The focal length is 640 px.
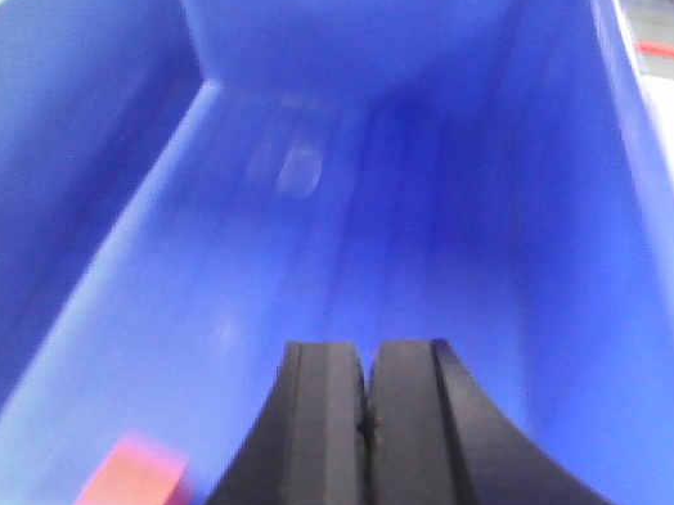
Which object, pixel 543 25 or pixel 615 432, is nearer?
pixel 615 432

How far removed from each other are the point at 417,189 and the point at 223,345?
0.205 metres

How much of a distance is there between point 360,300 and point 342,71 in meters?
0.232

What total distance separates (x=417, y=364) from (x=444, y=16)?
1.511ft

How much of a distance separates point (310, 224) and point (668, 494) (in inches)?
12.16

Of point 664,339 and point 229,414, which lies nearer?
point 664,339

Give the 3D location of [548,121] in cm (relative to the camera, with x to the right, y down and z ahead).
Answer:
(15.3, -9.5, 45.0)

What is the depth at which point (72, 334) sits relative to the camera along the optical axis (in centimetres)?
40.0

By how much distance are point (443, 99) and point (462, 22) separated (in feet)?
0.238

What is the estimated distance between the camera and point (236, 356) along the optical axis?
395 millimetres

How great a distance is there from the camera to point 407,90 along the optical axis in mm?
558

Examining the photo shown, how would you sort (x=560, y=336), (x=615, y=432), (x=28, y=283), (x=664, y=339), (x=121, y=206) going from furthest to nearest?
1. (x=121, y=206)
2. (x=28, y=283)
3. (x=560, y=336)
4. (x=615, y=432)
5. (x=664, y=339)

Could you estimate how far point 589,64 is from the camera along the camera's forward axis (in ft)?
1.234

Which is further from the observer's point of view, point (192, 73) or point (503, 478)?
point (192, 73)

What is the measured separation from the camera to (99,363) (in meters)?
0.388

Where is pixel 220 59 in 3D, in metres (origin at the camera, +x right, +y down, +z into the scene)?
(-0.106, -0.176, 0.574)

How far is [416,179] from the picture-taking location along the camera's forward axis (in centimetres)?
51.9

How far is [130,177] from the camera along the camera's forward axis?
0.496m

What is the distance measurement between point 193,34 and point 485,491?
55.5 centimetres

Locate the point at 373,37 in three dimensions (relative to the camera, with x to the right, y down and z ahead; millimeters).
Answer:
(31, -183, 531)

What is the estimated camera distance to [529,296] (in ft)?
1.389

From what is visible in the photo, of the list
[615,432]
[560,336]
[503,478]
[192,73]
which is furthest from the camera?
[192,73]

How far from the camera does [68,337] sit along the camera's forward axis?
1.306 feet
